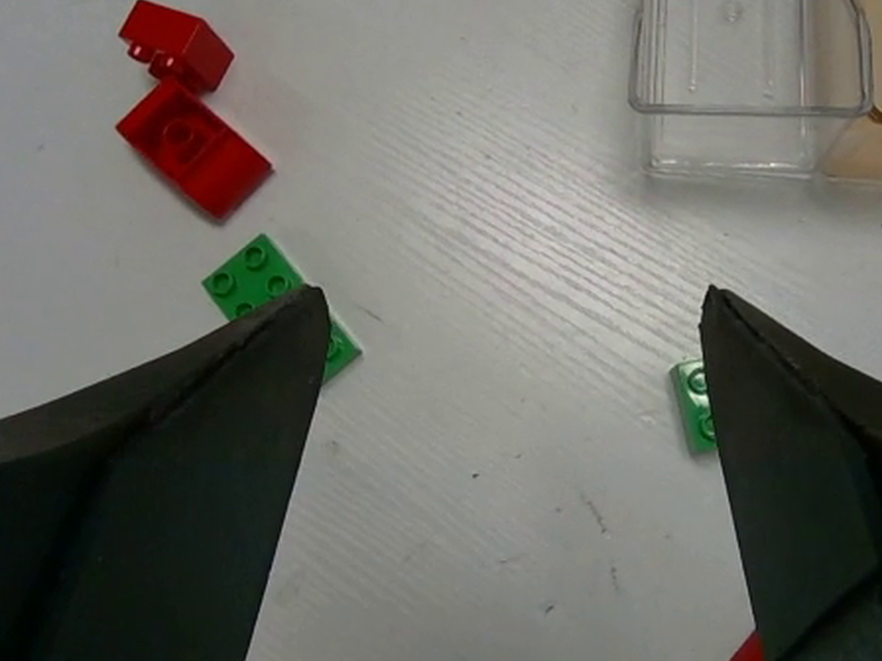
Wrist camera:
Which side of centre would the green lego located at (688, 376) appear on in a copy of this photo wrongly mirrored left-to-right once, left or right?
left
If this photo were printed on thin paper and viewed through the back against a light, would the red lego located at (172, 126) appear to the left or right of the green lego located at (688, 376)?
right
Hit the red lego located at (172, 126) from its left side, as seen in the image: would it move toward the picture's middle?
yes
